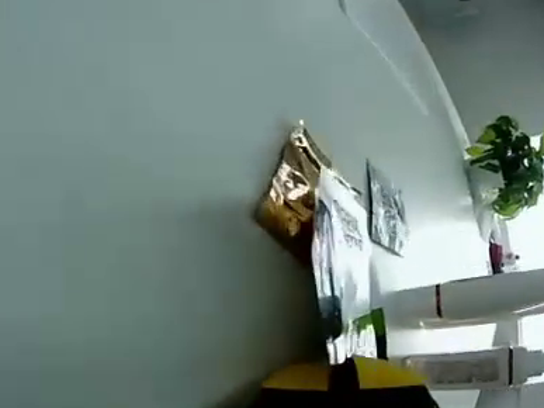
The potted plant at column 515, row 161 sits 28.2 inches from the camera.
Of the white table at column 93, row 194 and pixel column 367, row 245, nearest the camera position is the white table at column 93, row 194.
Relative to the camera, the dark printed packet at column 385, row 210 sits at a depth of 8.3 inches.
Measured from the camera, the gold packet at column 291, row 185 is 5.1 inches away.
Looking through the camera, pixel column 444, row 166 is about 19.0 inches away.
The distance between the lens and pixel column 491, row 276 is 5.8 inches.
